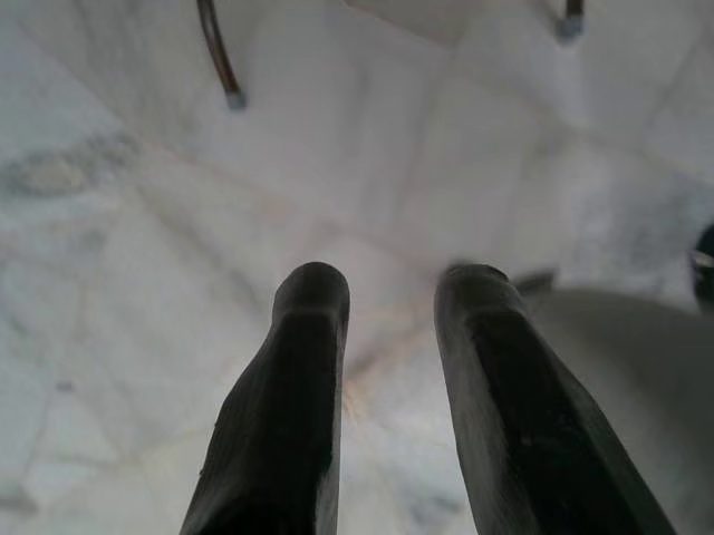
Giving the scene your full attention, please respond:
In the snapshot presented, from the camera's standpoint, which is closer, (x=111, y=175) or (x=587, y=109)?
(x=587, y=109)

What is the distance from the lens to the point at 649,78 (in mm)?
561

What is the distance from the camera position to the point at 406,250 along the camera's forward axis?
61.4 centimetres

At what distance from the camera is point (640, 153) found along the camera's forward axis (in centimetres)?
56.8

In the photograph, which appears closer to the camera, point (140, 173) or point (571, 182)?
point (571, 182)

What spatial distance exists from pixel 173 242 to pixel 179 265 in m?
0.035

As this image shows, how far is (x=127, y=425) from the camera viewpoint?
698mm

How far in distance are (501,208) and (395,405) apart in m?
0.304

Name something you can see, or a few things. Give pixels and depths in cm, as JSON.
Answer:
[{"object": "floor", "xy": [134, 201], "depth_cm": 66.3}]

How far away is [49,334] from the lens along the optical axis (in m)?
0.703

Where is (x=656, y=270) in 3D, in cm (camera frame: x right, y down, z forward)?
(37.8, 0.5, 57.8)

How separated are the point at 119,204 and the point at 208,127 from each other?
6.88 inches

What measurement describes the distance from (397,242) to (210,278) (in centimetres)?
27.3

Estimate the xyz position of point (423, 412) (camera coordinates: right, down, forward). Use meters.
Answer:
(0.087, 0.204, 0.632)

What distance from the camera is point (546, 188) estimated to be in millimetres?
586

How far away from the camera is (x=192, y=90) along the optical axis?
0.644 metres

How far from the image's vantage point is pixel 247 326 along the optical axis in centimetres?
65.3

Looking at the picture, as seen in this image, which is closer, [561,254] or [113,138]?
[561,254]
